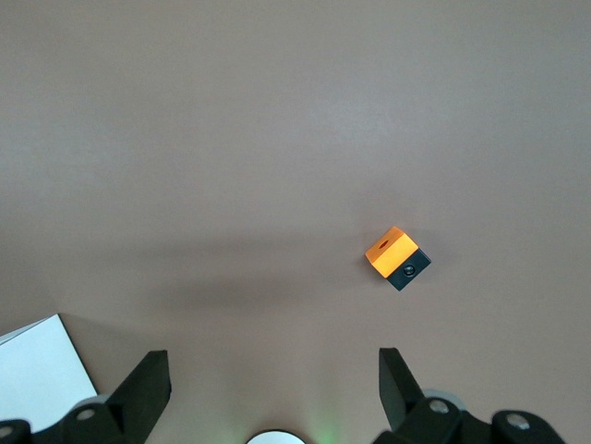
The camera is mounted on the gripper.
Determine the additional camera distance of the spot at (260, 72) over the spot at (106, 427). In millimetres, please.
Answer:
499
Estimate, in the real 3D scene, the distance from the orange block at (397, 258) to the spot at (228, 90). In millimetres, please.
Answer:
395
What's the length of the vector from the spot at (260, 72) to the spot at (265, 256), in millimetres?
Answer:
317
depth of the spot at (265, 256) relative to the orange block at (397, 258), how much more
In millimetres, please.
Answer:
86
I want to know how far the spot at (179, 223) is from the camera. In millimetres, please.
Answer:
642
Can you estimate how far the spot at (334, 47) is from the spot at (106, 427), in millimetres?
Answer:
610
